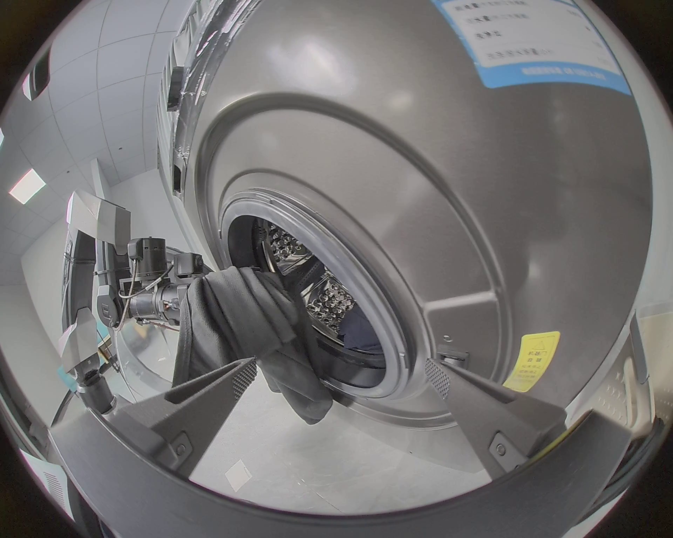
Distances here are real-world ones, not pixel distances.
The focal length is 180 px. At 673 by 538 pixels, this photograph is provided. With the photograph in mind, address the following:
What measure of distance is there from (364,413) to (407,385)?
194 millimetres

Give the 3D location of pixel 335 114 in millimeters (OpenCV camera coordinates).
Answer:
(-1, -66, 64)

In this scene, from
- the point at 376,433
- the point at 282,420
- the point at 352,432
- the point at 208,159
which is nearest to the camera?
the point at 208,159

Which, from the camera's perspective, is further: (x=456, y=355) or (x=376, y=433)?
(x=376, y=433)

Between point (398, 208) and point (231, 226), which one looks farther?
point (231, 226)

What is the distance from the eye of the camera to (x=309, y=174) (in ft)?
0.316

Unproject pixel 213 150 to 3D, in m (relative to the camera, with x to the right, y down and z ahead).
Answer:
(-0.126, -0.120, 0.143)

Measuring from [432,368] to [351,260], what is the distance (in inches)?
3.21

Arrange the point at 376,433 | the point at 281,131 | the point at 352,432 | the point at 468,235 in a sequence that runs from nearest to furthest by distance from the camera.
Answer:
the point at 468,235, the point at 281,131, the point at 376,433, the point at 352,432

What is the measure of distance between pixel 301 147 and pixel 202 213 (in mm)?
266

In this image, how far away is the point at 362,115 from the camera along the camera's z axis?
0.058m

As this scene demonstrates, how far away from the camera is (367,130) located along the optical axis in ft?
0.202

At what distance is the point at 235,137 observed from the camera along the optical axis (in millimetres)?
115

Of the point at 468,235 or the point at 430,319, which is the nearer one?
the point at 468,235

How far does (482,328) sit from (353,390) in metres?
0.230

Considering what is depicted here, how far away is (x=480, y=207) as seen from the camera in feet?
0.170

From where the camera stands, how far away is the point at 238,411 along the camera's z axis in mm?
578

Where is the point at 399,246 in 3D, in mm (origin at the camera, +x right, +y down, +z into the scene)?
(30, -11, 87)

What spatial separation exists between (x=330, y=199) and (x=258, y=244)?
25.5 cm

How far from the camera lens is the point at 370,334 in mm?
327

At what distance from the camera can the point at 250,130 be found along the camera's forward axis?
101 mm

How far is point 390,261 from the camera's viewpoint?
3.82 inches

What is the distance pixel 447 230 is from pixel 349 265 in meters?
0.061
